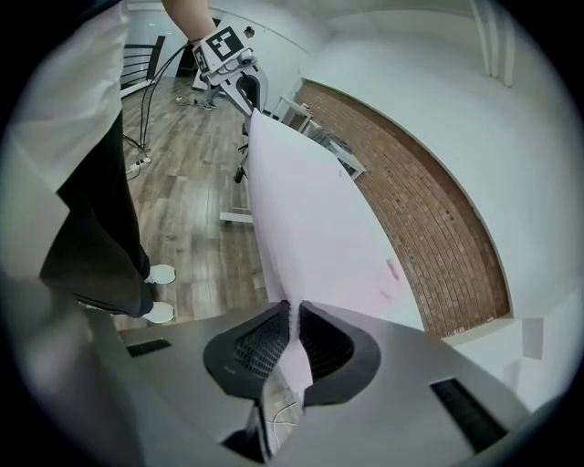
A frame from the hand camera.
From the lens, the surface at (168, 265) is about 65 cm away.
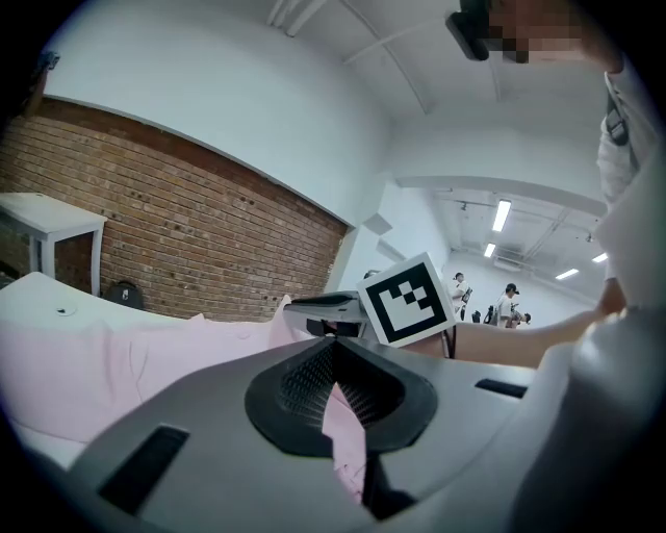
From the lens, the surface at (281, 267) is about 142 cm away.
